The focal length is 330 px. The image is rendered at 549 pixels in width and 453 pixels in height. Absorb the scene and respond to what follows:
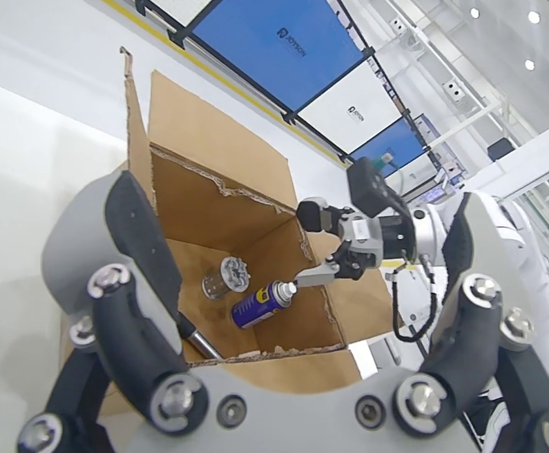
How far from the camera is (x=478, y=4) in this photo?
607.0 centimetres

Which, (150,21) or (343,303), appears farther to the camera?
(150,21)

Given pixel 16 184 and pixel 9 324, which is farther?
pixel 16 184

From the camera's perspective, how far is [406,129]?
426.8cm

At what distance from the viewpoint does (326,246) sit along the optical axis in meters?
0.599

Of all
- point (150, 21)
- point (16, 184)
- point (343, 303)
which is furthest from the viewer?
point (150, 21)

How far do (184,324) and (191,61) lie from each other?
2.386m

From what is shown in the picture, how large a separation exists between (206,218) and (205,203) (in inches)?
1.66

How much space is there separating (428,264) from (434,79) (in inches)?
292.44

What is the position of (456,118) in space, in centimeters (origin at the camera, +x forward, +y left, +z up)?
(636.9, -380.6, 224.1)

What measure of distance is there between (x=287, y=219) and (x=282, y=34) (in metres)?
2.492

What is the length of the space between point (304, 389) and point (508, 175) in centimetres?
703.0

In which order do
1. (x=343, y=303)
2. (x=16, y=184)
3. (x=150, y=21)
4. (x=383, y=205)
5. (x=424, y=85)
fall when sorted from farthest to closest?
1. (x=424, y=85)
2. (x=150, y=21)
3. (x=343, y=303)
4. (x=16, y=184)
5. (x=383, y=205)

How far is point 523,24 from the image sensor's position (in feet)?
18.977

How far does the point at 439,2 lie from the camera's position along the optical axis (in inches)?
254.34

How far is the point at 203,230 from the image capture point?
551 mm

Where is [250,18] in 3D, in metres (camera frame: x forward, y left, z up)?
(2.323, 0.193, 1.580)

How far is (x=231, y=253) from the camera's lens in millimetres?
644

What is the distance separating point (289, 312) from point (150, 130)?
1.187 feet

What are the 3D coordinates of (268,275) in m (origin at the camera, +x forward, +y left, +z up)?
(0.601, 0.008, -0.084)

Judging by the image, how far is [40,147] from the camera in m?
0.442

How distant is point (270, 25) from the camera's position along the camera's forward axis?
241.3cm

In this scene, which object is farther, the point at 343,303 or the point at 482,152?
the point at 482,152
